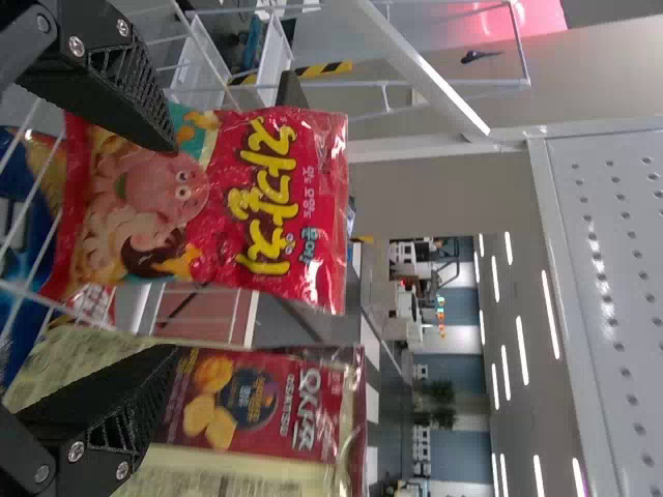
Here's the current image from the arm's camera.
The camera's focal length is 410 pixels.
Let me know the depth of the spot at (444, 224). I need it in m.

Approx. 2.420m

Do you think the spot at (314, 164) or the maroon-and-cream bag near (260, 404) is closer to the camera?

The maroon-and-cream bag near (260, 404)

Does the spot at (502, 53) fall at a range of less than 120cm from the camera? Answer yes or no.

No

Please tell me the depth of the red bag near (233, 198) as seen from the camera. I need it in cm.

Approx. 30.0cm

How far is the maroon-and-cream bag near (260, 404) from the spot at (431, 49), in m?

Approx. 2.148m

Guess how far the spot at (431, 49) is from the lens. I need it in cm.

Approx. 203.1cm

